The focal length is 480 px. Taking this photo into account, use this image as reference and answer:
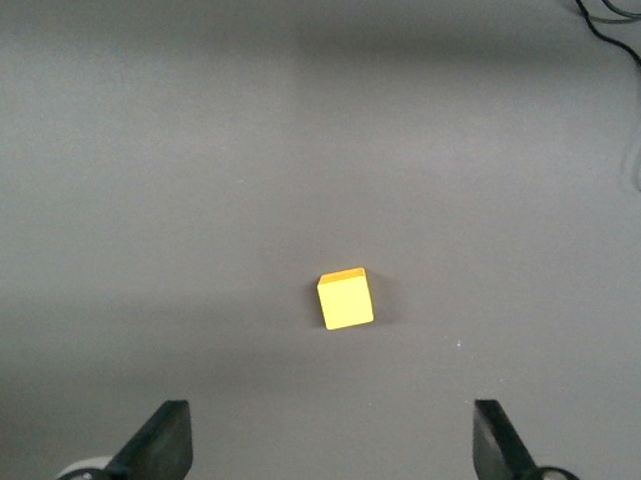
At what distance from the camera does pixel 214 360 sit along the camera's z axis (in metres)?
0.570

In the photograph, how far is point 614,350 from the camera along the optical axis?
1.755 feet

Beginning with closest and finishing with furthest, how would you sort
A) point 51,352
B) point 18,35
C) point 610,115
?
point 610,115, point 18,35, point 51,352

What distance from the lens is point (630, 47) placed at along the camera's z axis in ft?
1.622

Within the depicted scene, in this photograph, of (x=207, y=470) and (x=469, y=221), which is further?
(x=207, y=470)

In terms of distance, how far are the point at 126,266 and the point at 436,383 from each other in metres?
0.382

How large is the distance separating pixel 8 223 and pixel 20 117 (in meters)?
0.119

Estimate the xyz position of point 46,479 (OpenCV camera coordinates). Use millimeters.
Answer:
(-333, 293, 603)

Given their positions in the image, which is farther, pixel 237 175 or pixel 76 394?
pixel 76 394

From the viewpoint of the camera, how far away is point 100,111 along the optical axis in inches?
21.38

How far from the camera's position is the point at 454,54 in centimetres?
50.9

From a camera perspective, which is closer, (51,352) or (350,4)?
(350,4)

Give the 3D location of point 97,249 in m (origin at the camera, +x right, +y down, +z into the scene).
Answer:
(-0.252, 0.011, 0.563)

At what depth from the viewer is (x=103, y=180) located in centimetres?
55.3

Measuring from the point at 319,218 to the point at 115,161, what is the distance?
234 millimetres

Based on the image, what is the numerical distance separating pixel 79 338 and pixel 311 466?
314mm

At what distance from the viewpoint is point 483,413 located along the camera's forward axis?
0.446 ft

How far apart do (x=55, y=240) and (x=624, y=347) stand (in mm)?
667

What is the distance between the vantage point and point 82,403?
1.928 feet

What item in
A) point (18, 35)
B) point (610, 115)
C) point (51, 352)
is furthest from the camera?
point (51, 352)

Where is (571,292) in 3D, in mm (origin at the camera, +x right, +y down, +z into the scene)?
(288, 61, 530)

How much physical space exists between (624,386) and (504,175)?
290 millimetres

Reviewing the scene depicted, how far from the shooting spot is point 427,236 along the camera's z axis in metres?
0.534
